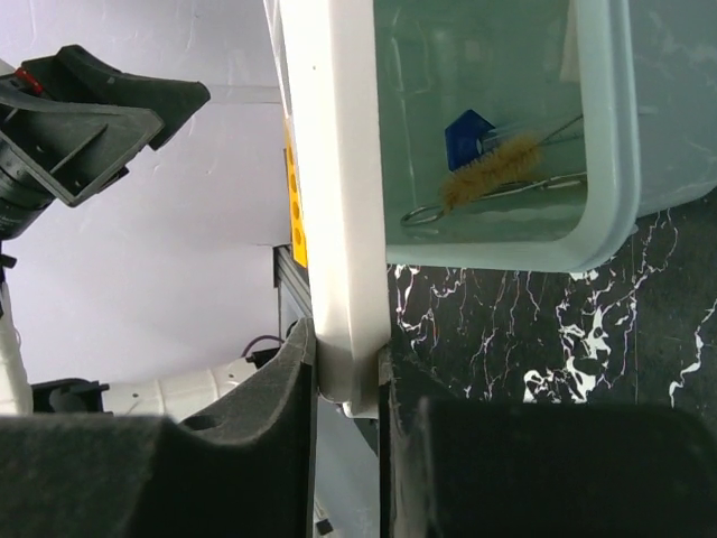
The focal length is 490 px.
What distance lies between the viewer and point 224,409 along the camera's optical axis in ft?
0.263

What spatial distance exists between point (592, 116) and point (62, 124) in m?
0.316

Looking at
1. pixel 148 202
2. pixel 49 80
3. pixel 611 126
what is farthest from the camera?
pixel 148 202

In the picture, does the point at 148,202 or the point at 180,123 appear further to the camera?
the point at 148,202

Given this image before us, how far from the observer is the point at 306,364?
10.6cm

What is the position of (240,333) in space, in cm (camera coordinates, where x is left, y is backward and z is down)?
(25.0, -104.1, 13.7)

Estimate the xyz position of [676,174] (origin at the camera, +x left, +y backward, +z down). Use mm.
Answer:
(-132, -194, -39)

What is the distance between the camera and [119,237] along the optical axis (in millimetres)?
819

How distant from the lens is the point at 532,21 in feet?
1.095

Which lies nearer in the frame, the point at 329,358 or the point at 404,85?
the point at 329,358

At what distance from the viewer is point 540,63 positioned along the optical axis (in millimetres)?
334

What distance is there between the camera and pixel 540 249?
0.180 meters

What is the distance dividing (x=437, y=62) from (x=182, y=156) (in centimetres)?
51.3

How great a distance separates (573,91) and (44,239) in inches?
30.55

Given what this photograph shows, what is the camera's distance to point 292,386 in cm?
9.2

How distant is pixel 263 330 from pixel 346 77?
0.999 metres

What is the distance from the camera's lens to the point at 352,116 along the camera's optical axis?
0.351 ft

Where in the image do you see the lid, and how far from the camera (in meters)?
[346,167], 0.109 meters
